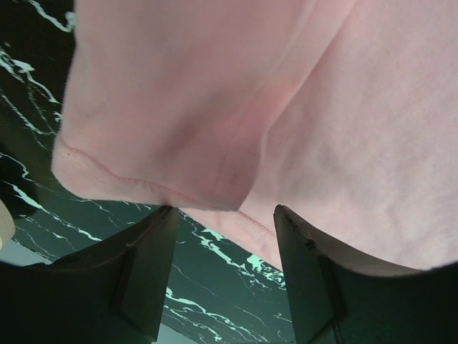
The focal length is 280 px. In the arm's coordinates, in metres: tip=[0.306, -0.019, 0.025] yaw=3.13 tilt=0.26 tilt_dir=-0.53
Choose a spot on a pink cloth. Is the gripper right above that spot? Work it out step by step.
Pink cloth: pixel (223, 110)
Going straight down, the gripper lands at: (228, 205)
Offset right in the image ≈ -0.005 m
Offset up in the image ≈ 0.052 m
Image right, in the arm's axes = (cos(yaw), sin(yaw)) = (cos(3.13), sin(3.13)) = (-1.000, 0.012)
Image up, in the arm's axes = (-sin(yaw), cos(yaw)) = (-0.012, -1.000)
Move = offset right * image right + offset up * image up = -0.005 * (-1.000, 0.012) + 0.052 * (-0.012, -1.000) = (0.004, -0.052) m
Goal = tip + move = (0.306, -0.019) + (0.004, -0.052) = (0.310, -0.071) m
Length of the move = sqrt(0.004^2 + (-0.052)^2) = 0.052 m
Lined up (within 0.02 m)? 0.052 >= 0.02, so no
